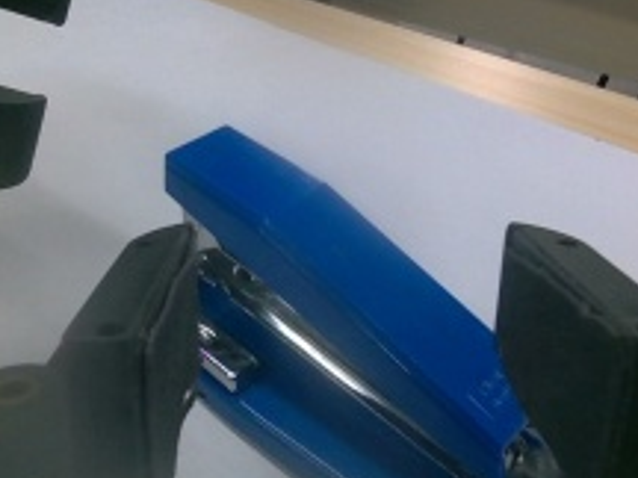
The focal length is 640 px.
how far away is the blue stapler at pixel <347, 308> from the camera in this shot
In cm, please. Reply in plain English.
The range from the camera to the blue stapler at pixel <347, 308> is 14.2 cm.
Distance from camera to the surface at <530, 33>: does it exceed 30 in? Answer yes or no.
Yes
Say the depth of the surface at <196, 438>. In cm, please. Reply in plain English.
Measured from the camera, the surface at <196, 438> is 16.7 cm away.
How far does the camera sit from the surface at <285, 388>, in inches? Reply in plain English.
The surface at <285, 388> lies at roughly 6.5 in from the camera.
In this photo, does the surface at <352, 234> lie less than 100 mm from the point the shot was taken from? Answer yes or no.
No
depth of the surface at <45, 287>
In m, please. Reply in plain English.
The range from the camera to the surface at <45, 287> is 0.210 m.
